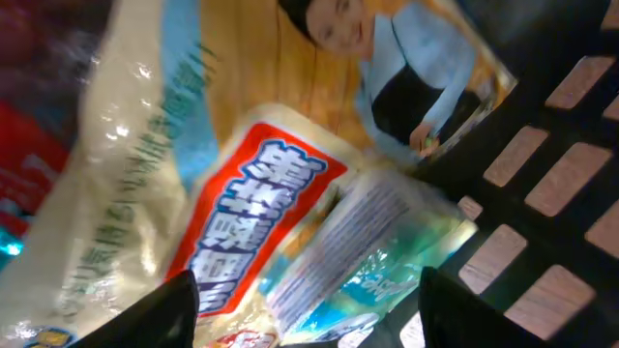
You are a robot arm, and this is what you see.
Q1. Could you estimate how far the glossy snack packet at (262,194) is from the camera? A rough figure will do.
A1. ~101 mm

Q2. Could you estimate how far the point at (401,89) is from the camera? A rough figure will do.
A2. ~93 mm

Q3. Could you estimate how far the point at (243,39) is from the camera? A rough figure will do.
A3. ~70 mm

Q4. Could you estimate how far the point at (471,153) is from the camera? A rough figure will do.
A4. ~132 mm

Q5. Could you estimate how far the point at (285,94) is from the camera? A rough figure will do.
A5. ~81 mm

